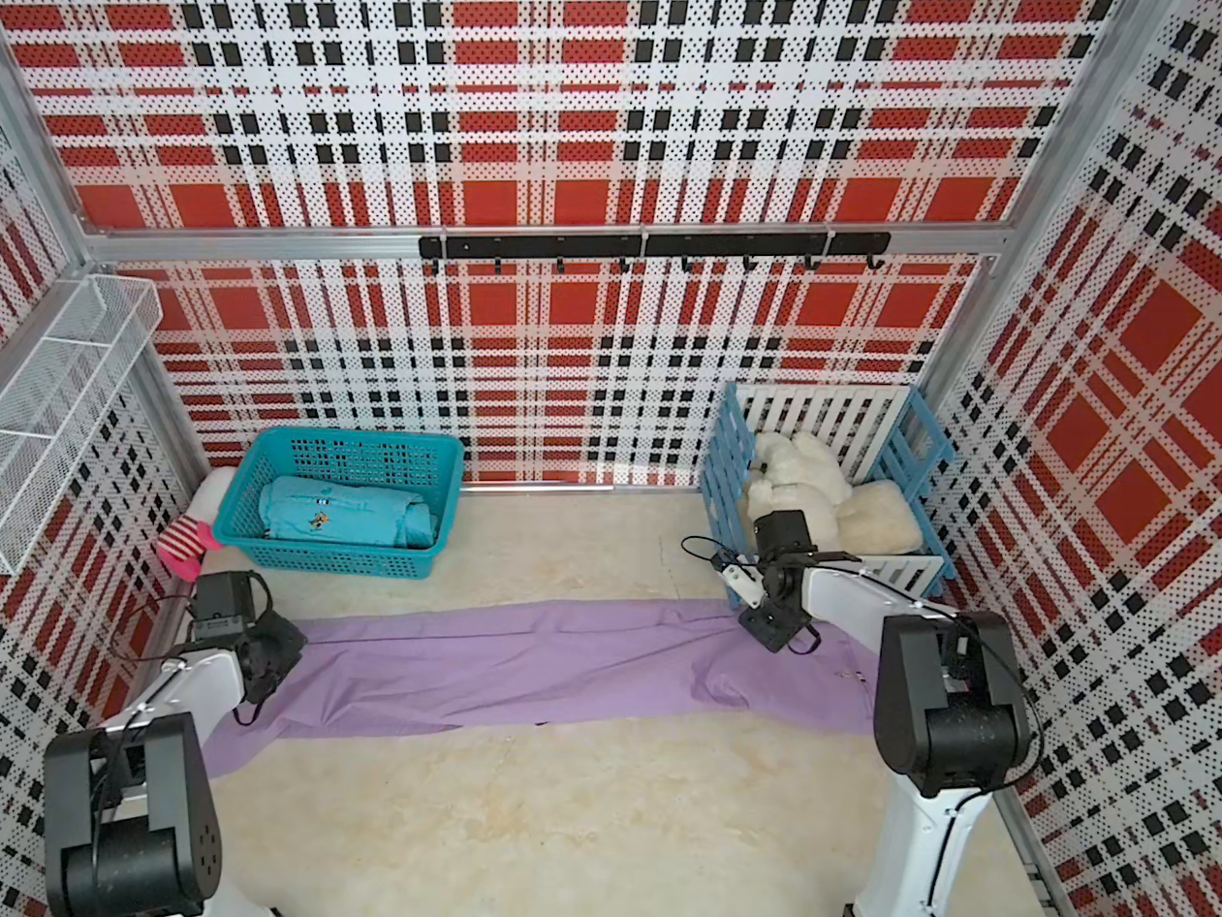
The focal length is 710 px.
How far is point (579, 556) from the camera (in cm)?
116.1
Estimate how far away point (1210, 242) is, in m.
0.680
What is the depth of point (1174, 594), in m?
0.717
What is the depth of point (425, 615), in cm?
108.5
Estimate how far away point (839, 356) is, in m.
1.079
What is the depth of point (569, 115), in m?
0.819
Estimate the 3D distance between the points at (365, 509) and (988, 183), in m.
0.931
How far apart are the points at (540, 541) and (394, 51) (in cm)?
67.9
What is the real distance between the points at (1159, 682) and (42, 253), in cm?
134.8
